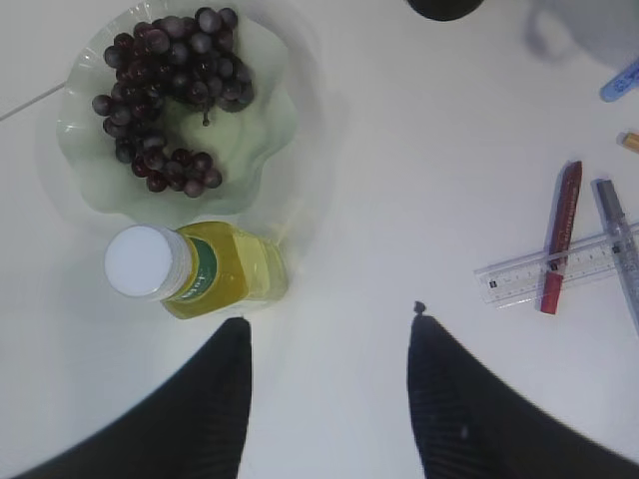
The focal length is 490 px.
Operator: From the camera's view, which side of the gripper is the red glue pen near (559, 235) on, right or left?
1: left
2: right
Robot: 2
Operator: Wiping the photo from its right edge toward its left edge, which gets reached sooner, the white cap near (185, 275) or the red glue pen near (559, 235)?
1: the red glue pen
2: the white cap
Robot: 1
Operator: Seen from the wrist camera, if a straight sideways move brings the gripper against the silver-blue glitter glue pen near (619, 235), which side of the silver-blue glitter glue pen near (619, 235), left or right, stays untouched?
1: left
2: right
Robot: 2
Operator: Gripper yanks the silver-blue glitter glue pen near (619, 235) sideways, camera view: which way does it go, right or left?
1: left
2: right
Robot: 1
